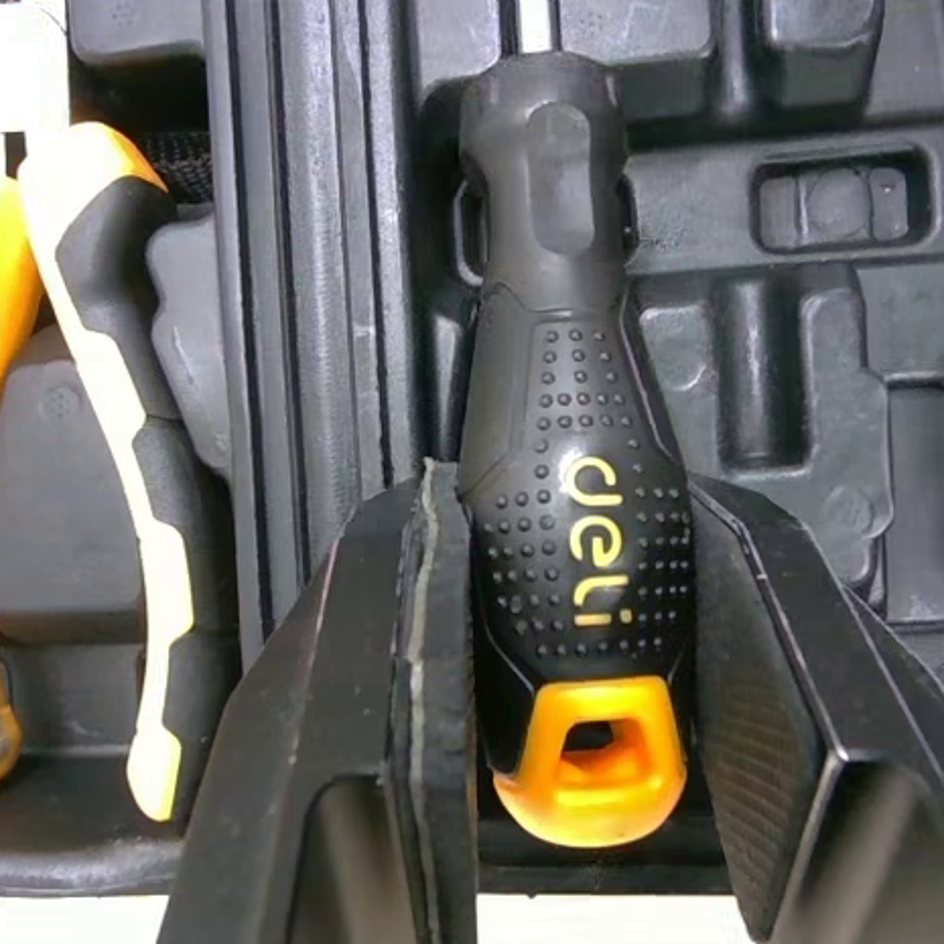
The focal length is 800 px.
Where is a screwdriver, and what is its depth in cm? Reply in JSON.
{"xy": [571, 520], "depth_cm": 7.8}
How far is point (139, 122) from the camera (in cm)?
11.8
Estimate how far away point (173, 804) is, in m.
0.11
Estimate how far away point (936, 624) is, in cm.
11.9
